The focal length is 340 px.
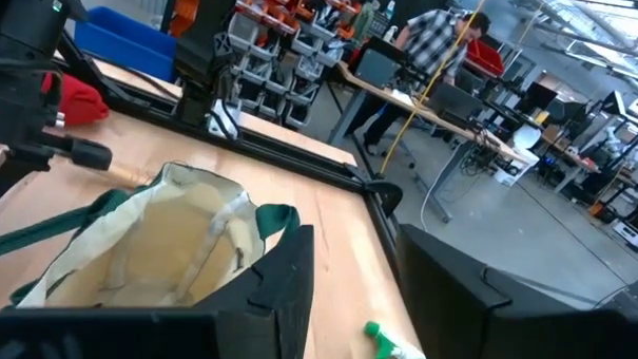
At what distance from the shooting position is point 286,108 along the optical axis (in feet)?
7.42

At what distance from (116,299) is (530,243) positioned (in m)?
4.00

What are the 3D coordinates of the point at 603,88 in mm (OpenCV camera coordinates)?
(4087, -1310, 4811)

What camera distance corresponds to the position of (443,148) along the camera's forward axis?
13.452ft

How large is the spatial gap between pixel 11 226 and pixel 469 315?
0.41m

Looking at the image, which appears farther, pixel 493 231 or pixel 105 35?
pixel 493 231

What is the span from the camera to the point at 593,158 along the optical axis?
16.368 ft

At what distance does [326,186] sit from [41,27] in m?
0.49

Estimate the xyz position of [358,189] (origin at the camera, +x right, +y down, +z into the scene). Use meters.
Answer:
(0.080, 0.021, 0.704)

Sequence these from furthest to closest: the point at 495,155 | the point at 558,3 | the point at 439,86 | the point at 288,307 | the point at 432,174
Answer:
1. the point at 558,3
2. the point at 432,174
3. the point at 495,155
4. the point at 439,86
5. the point at 288,307

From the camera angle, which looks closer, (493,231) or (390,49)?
(390,49)

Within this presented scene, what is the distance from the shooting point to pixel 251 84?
214.8 cm

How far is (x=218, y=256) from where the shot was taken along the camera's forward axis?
295 millimetres

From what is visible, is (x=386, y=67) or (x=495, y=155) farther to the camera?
(x=495, y=155)

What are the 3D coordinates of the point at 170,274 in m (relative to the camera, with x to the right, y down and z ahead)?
(-0.144, 0.091, 0.329)

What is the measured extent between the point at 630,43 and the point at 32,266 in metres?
6.39

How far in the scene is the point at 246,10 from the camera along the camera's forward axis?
76.83 inches

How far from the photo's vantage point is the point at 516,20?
492.1cm

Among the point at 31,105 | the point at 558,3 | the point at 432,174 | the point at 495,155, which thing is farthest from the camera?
the point at 558,3

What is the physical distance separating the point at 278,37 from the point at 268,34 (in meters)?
0.07

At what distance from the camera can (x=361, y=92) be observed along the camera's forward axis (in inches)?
100.74

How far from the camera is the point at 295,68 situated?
2.13m

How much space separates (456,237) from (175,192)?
2882 mm
